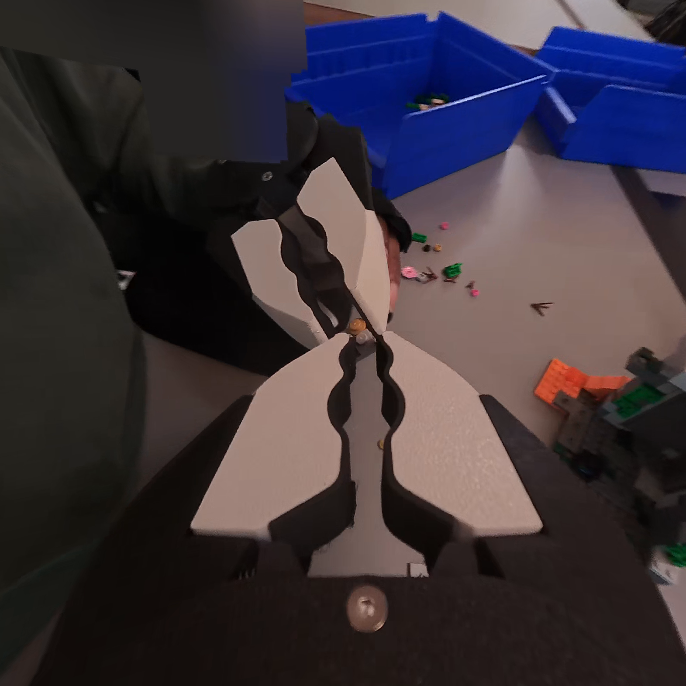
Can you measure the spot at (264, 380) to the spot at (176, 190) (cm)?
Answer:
Close to 17.9 cm.
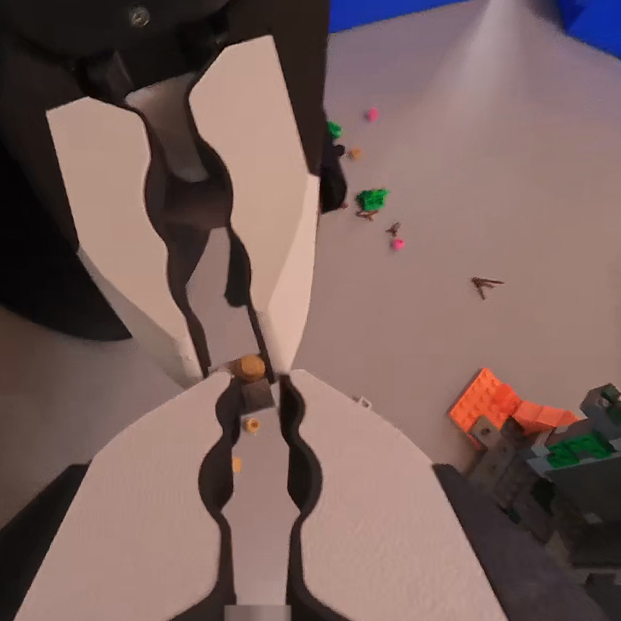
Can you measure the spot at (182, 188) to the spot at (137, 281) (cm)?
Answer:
Close to 7.3 cm.
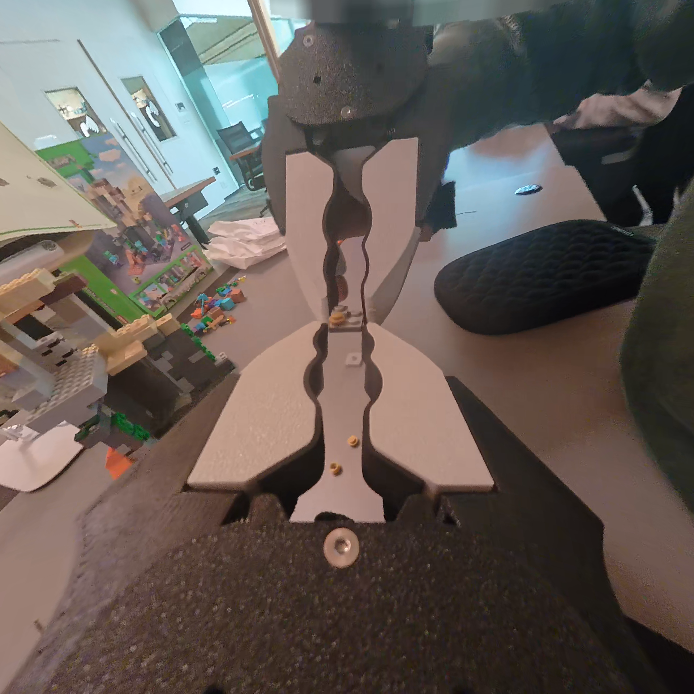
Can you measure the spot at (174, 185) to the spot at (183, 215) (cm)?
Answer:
Close to 391.1 cm.
